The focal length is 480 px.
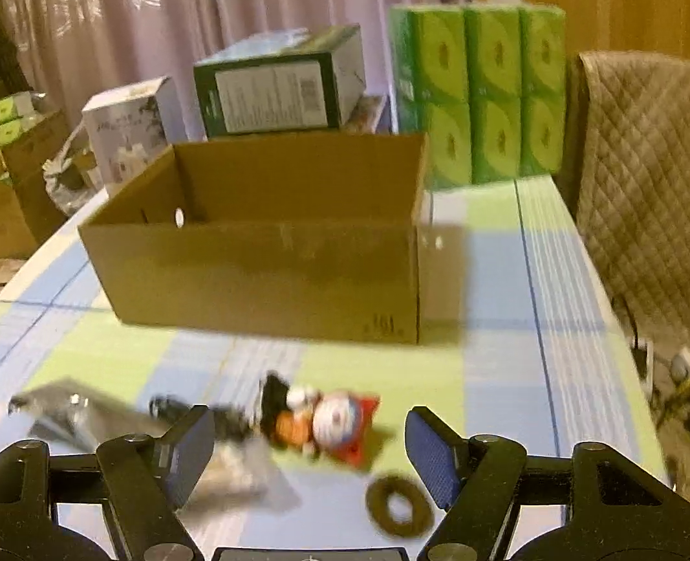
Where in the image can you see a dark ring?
[399, 506]

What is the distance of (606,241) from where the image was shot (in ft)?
2.495

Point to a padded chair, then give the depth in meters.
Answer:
[667,176], 0.691 meters

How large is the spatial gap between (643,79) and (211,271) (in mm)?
719

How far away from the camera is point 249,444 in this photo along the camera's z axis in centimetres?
35.4

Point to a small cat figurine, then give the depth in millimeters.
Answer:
(331, 422), 329 millimeters

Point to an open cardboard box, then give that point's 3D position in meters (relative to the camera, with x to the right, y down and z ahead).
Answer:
(260, 274), at (-0.075, -0.006, 0.423)

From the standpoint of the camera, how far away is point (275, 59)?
589mm

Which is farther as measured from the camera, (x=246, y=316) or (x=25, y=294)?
(x=25, y=294)

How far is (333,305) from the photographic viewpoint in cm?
43.1

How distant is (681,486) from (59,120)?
70.76 inches

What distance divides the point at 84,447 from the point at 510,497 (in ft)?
1.312

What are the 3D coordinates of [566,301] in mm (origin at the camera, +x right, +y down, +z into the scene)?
(232, 21, 470)

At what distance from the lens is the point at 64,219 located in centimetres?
131.4

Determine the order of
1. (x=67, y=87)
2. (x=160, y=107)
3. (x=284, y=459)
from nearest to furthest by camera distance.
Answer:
1. (x=284, y=459)
2. (x=160, y=107)
3. (x=67, y=87)

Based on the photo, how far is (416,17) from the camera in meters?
0.544

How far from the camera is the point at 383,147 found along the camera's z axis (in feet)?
1.785

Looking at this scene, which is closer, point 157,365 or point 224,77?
point 157,365

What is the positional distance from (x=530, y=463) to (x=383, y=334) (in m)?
0.359

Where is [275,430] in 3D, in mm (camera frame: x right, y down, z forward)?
(-53, 115, 357)

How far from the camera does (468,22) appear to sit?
1.816ft
